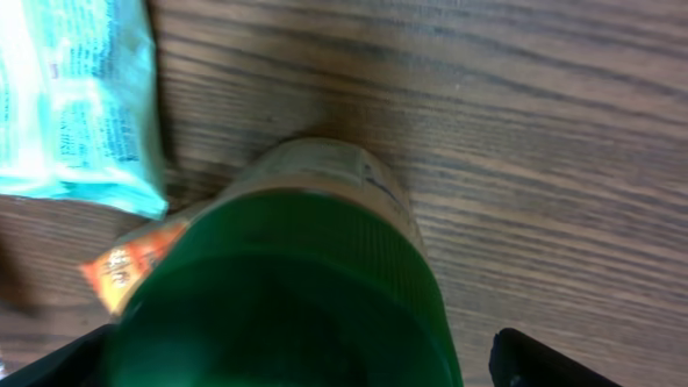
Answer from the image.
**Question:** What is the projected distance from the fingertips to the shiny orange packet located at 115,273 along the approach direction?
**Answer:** 4.2 centimetres.

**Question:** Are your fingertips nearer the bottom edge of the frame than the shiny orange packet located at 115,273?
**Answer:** Yes.

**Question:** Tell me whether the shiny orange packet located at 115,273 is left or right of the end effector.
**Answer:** Left.

